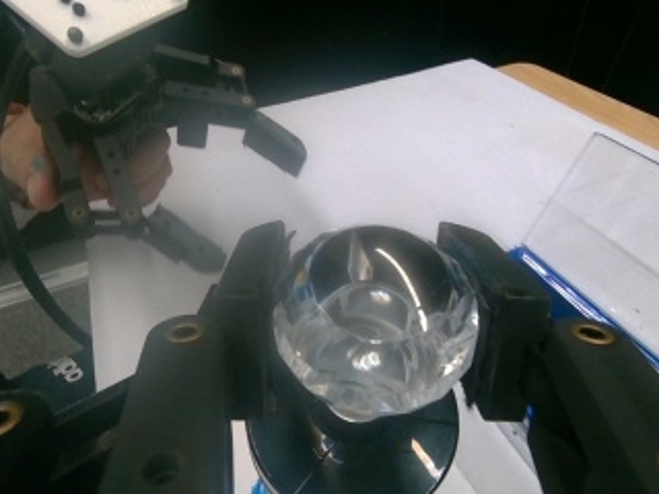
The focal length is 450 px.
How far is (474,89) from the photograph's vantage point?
0.522 meters

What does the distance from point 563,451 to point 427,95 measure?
1.631 ft

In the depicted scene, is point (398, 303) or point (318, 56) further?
point (318, 56)

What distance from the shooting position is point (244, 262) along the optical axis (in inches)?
3.48

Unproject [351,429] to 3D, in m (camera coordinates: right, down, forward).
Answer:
(0.005, 0.039, 0.094)

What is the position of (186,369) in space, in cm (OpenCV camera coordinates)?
(-2.0, 1.7, 6.3)

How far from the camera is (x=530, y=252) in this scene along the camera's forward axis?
0.296 metres

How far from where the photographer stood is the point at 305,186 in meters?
0.389

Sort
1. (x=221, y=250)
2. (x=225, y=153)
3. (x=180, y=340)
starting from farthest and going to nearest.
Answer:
(x=225, y=153), (x=221, y=250), (x=180, y=340)

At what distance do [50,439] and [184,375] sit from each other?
0.018 metres

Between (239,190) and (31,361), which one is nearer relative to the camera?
(239,190)

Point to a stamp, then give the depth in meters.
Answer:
(373, 320), 0.080 meters

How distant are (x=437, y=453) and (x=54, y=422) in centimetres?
7.5

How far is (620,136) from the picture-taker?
0.435 m

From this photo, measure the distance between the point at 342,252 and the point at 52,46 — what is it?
183 millimetres

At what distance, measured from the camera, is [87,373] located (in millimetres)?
309

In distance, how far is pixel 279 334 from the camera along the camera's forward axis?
0.273ft

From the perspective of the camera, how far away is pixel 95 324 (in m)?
0.284
